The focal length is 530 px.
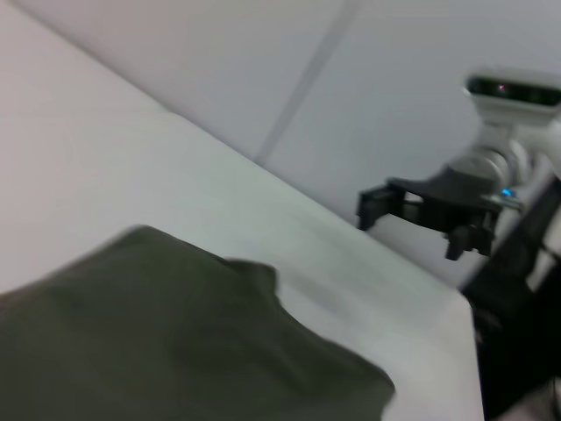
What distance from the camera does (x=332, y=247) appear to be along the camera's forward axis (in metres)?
0.71

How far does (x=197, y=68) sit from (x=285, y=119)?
0.17 meters

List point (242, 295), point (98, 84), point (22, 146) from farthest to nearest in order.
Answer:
point (98, 84) → point (22, 146) → point (242, 295)

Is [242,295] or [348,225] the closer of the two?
[242,295]

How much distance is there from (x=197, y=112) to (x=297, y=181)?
0.20 m

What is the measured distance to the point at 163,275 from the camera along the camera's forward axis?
37.3cm

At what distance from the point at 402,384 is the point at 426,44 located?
0.48 meters

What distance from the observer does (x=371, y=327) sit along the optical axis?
21.94 inches

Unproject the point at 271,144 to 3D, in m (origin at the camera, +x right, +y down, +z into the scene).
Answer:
(-0.005, -0.112, 0.856)

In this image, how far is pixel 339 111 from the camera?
0.81m

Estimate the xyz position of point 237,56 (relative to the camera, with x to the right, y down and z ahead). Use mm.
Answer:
(-59, -248, 843)

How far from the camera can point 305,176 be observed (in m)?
0.85

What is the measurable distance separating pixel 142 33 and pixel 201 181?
0.35 metres

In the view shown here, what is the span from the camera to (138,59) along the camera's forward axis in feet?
2.95

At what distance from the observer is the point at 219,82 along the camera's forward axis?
0.86 metres

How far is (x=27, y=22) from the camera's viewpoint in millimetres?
900

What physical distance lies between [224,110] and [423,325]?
0.46 meters

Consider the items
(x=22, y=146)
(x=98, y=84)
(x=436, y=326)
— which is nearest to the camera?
(x=22, y=146)

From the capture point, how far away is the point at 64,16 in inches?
36.43

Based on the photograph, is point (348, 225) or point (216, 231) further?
point (348, 225)

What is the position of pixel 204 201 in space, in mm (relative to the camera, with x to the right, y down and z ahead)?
(-82, -15, 629)

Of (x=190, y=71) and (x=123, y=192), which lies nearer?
(x=123, y=192)

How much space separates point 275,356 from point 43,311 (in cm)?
14.8
